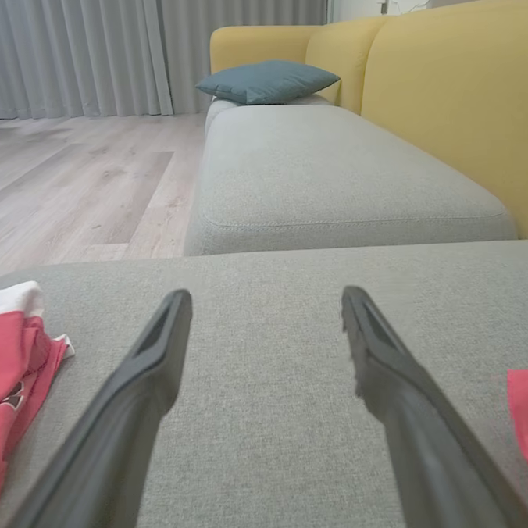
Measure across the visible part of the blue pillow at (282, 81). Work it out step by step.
Physical size ≈ 65.6 cm
Endpoints: (197, 85), (339, 79)
Size in pixels = √((339 − 197)² + (85 − 79)²) = 142 px
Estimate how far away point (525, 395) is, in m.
0.188
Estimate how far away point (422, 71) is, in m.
1.030
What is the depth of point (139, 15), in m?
3.140
